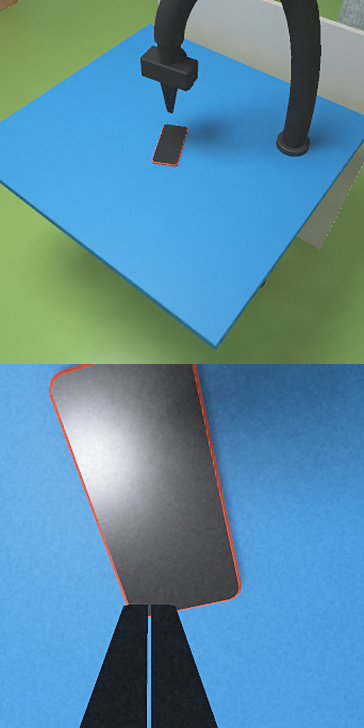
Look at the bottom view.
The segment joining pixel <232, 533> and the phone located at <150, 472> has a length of 6 centimeters.
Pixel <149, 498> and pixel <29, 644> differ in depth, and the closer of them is pixel <149, 498>.
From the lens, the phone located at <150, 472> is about 20 centimeters away.
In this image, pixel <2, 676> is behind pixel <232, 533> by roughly 4 centimeters.
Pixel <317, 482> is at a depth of 22 centimeters.
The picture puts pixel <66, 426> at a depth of 19 centimeters.
